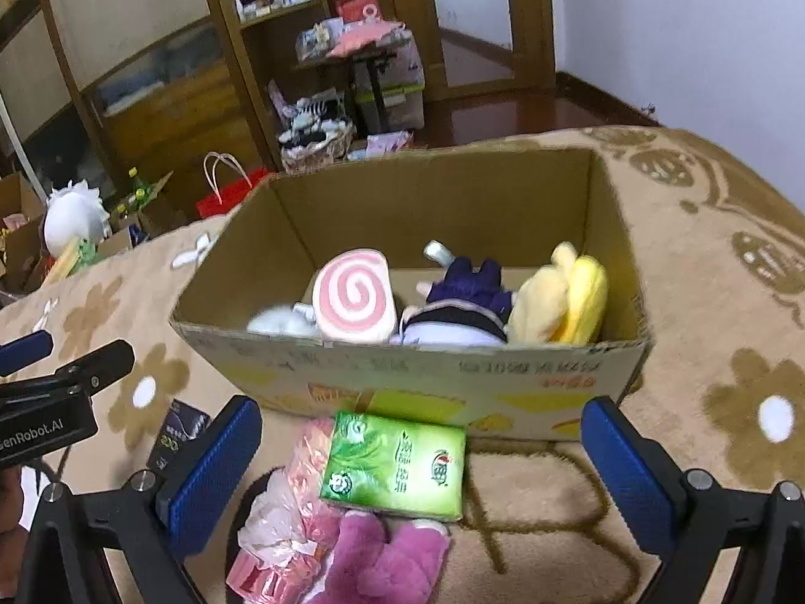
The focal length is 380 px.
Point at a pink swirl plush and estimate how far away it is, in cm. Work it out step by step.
Pixel: (353, 295)
Edge pixels: (312, 307), (392, 292)
Apparent size = sqrt((392 - 312)**2 + (307 - 292)**2) = 81 px
Physical size ~ 5.2 cm
Depth = focal length * physical size / apparent size = 380 * 5.2 / 81 = 24.4 cm
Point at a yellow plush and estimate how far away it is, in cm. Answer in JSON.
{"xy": [565, 294], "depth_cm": 14.4}
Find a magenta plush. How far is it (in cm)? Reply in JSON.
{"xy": [374, 595], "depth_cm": 13.0}
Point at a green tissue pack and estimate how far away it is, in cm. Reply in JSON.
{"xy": [396, 464], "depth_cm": 18.2}
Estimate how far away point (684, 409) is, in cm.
19.3
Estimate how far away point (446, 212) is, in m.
0.265
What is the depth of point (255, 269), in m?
0.262
